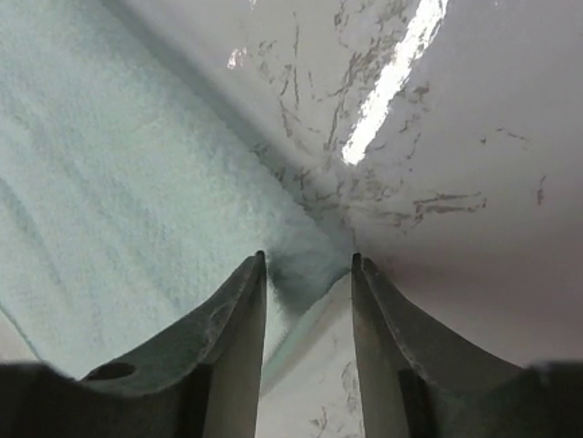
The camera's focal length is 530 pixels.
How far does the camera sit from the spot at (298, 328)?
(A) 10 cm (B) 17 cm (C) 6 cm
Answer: (B) 17 cm
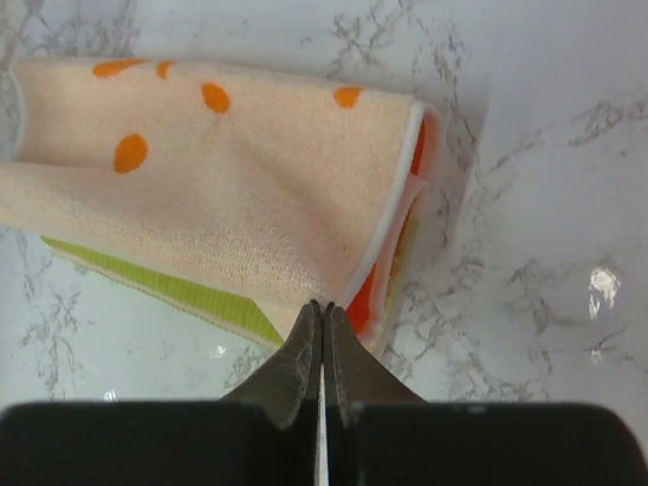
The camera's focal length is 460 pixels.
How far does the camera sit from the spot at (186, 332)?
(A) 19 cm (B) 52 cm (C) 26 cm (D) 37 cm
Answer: (C) 26 cm
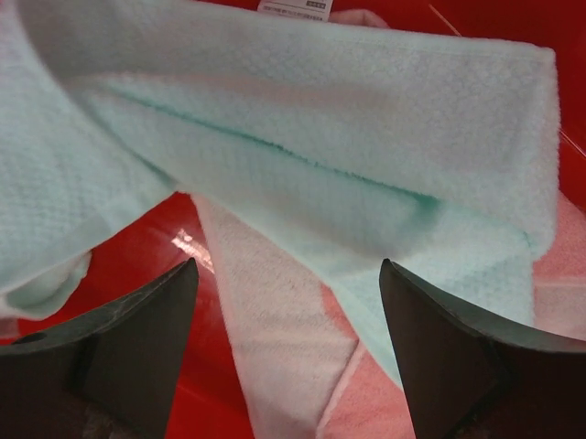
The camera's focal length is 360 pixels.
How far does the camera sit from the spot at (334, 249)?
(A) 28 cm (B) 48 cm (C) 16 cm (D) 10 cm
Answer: (C) 16 cm
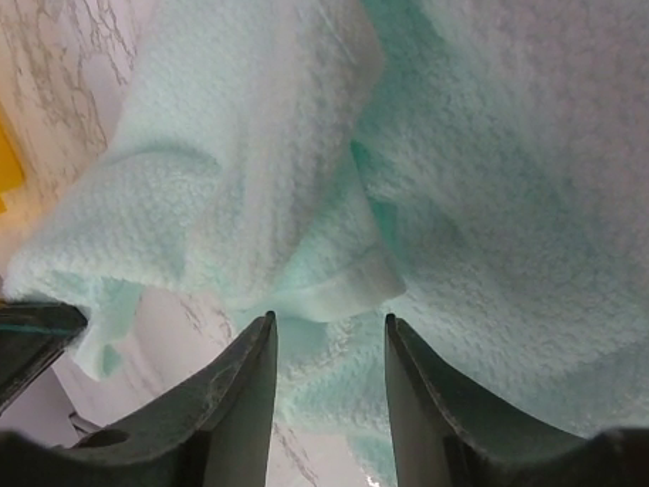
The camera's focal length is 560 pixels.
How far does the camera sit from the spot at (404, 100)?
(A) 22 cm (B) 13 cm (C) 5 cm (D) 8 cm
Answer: (B) 13 cm
